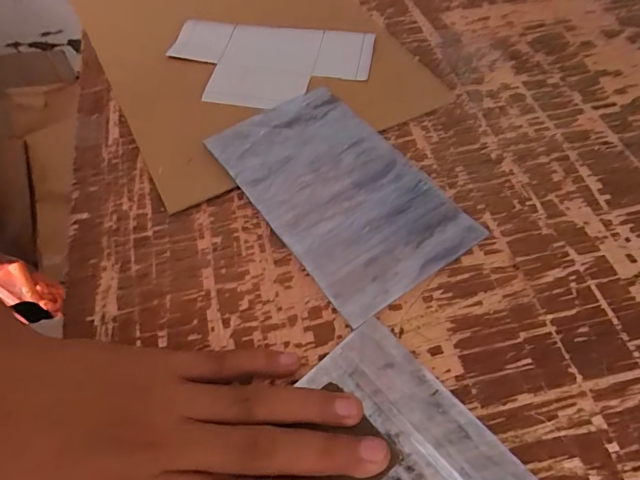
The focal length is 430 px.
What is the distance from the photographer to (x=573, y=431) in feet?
0.688

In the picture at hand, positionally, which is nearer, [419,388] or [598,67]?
[419,388]

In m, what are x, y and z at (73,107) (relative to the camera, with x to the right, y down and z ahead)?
(-0.667, -0.359, 1.159)

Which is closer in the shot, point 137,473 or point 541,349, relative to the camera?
point 137,473

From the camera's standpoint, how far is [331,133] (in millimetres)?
310

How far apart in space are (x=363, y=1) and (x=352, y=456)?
0.403 meters

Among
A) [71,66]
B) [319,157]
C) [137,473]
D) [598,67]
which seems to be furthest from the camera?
[71,66]

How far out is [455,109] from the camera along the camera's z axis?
338 millimetres

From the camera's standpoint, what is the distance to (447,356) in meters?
0.230

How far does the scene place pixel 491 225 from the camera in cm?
27.6

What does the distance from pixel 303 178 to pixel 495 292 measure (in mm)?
140

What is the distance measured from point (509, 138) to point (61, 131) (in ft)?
4.102

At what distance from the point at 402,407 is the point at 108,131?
0.283 meters

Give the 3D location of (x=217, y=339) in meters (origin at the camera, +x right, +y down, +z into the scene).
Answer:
(-0.057, 0.055, 0.236)

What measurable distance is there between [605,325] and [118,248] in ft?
0.953

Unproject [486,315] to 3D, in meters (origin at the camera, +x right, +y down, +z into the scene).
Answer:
(0.094, 0.042, 0.243)

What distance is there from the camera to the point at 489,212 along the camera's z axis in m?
0.282

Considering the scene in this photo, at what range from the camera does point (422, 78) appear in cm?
35.9

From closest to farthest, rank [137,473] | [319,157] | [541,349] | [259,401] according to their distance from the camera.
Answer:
[137,473] < [259,401] < [541,349] < [319,157]

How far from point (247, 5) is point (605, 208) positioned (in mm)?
474

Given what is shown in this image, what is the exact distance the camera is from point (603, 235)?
0.274 metres

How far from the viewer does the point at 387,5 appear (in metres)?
0.414

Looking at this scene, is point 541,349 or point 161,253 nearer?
point 541,349
